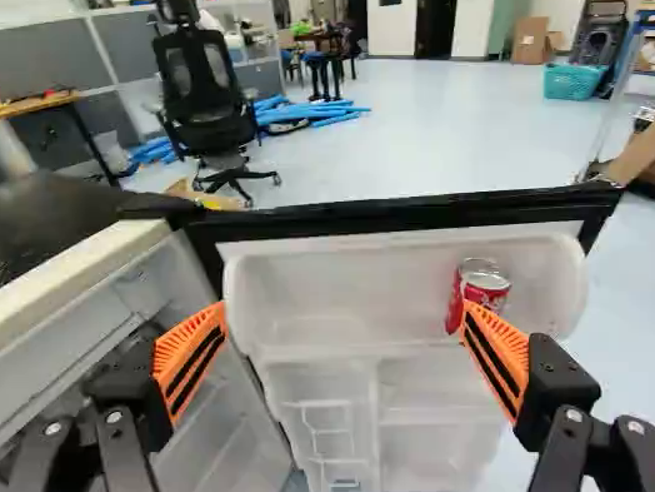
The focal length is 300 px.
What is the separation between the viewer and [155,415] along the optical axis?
0.392 feet

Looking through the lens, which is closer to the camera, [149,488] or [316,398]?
[149,488]

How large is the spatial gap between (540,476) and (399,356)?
288 mm

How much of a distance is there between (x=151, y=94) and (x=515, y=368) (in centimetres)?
343.4

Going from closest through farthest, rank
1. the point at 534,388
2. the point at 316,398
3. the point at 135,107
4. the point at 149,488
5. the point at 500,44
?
the point at 149,488 → the point at 534,388 → the point at 316,398 → the point at 135,107 → the point at 500,44

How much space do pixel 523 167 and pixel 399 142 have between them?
102.2 cm

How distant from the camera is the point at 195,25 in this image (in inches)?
57.44

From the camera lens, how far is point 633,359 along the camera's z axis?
92.8 cm

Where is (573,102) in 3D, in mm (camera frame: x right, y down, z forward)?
(2737, -1603, 3146)

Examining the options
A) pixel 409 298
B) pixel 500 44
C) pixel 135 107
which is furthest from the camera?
pixel 500 44

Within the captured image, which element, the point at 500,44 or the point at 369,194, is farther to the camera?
the point at 500,44

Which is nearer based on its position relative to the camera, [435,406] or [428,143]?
[435,406]

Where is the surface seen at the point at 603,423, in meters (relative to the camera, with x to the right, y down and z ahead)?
(0.100, 0.065, 0.102)

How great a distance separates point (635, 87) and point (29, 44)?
5.89m

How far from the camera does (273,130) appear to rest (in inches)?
121.70

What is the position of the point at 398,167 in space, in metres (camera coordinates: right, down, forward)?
(0.539, -0.598, 2.238)

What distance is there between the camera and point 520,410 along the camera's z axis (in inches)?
4.57

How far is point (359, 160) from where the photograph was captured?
7.853ft

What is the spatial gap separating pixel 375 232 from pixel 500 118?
335.6 centimetres

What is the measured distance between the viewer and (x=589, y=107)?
295.8cm

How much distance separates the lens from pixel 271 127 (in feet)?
10.21

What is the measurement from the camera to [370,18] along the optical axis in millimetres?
6855

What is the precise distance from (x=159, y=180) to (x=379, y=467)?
8.392 feet
